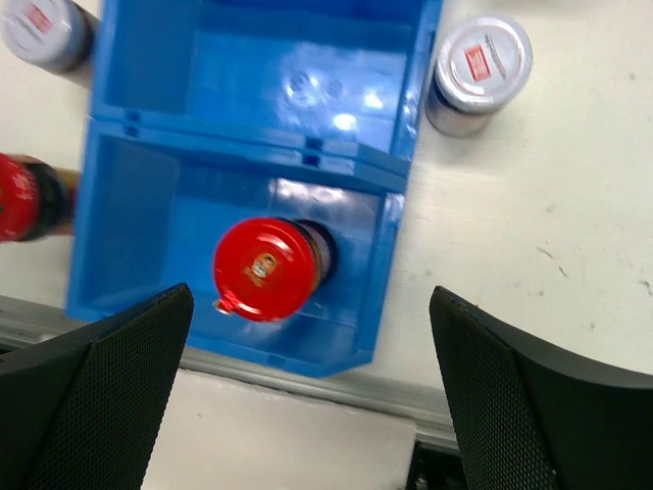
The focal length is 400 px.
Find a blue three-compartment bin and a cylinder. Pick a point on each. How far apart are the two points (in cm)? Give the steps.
Blue three-compartment bin: pixel (239, 109), depth ≈ 38.4 cm
Cylinder: pixel (484, 65), depth ≈ 26.0 cm
Difference across the image ≈ 18.8 cm
Depth difference = 38.4 - 26.0 = 12.4 cm
Distance = sqrt(difference across the image^2 + depth difference^2) = sqrt(18.8^2 + 12.4^2) = 22.5 cm
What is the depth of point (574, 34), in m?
0.335
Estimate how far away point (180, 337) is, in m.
0.139
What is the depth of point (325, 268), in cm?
30.6
